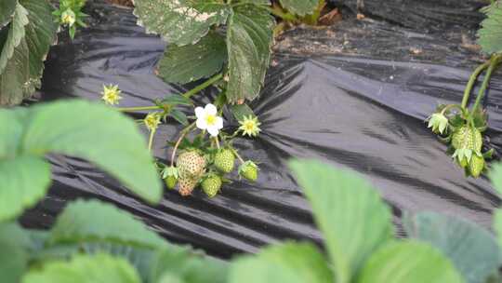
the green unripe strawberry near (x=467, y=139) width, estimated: 0.9 inches
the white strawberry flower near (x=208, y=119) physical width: 0.9 inches
